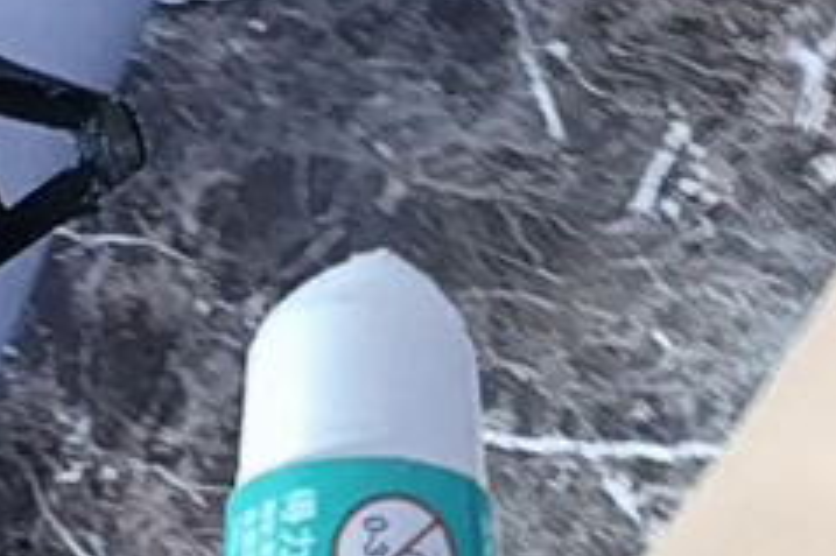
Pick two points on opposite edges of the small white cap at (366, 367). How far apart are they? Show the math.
Real size ≈ 2.0 cm
Opposite edges: (250, 367), (477, 367)
Apparent size = 477 − 250 = 227 px
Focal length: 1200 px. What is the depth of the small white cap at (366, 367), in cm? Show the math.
Distance = focal length × real size / apparent size = 1200 × 2.0 / 227 = 10.6 cm
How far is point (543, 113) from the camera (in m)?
0.487
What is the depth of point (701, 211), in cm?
41.4
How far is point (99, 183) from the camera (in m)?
0.260
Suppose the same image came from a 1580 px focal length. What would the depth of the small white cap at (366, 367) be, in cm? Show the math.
Distance = focal length × real size / apparent size = 1580 × 2.0 / 227 = 13.9 cm
